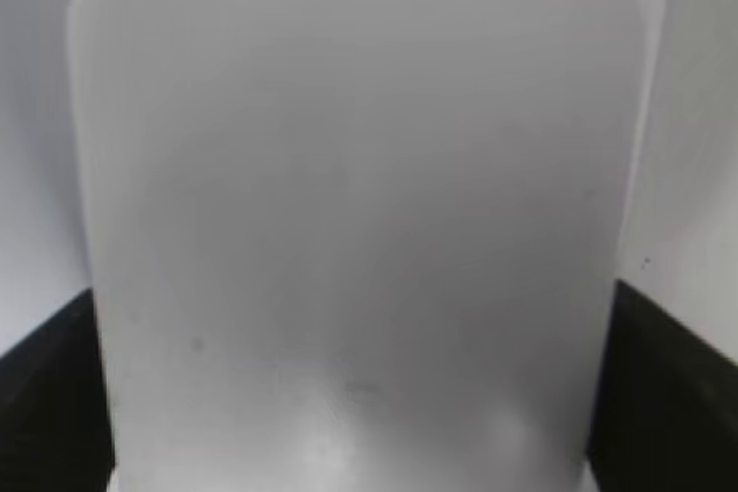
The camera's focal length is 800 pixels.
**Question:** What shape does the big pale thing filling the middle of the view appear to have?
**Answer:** It looks roughly rectangular, narrowing slightly toward the bottom.

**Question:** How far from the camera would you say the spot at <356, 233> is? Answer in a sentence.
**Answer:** Looking through the camera, the spot at <356, 233> is about 4 inches away.

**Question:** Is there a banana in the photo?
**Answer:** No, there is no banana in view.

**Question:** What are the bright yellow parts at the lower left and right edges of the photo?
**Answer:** Those parts are black, not yellow.

